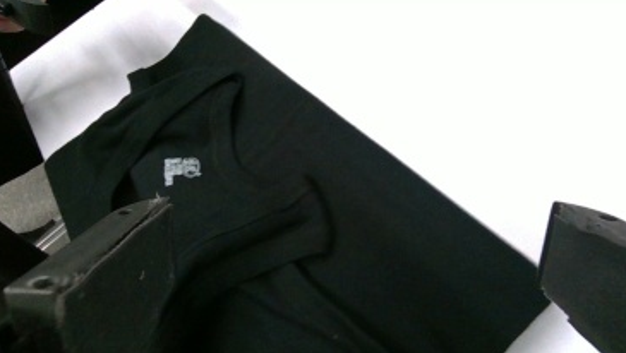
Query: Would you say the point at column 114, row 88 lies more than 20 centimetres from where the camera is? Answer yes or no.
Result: Yes.
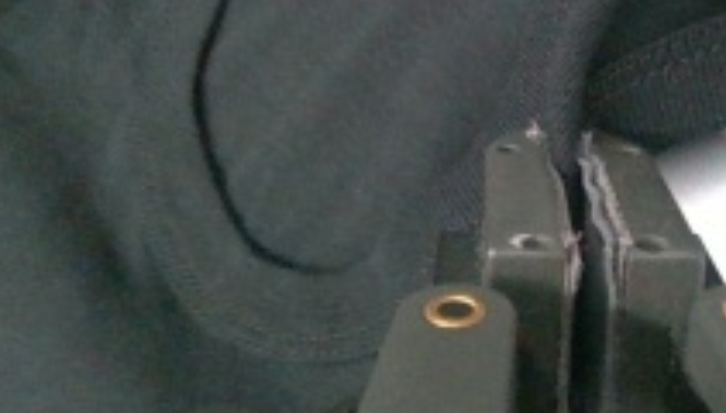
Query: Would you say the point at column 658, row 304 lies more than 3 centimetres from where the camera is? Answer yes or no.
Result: Yes.
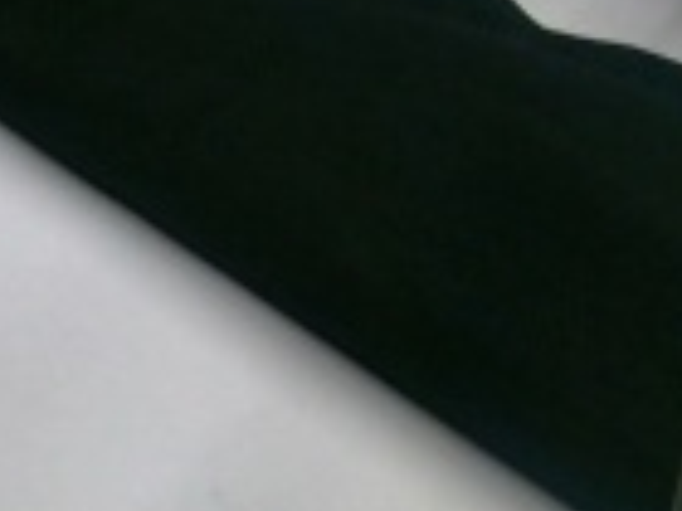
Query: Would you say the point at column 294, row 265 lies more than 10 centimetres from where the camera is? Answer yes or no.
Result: Yes.
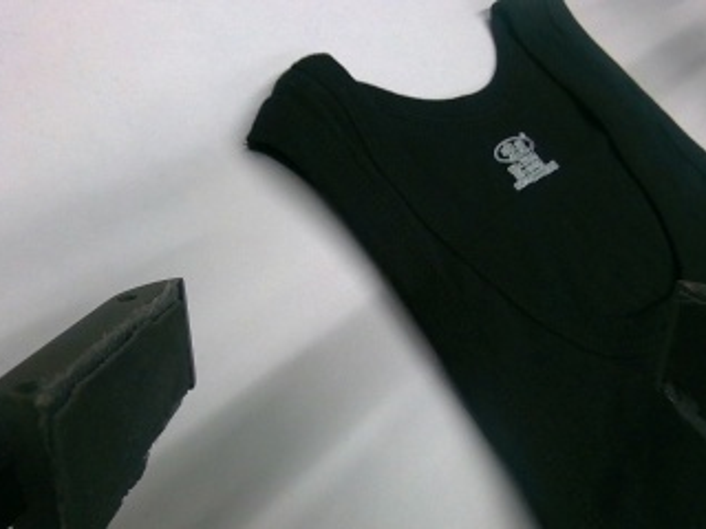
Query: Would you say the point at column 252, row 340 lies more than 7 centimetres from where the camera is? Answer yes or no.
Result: Yes.
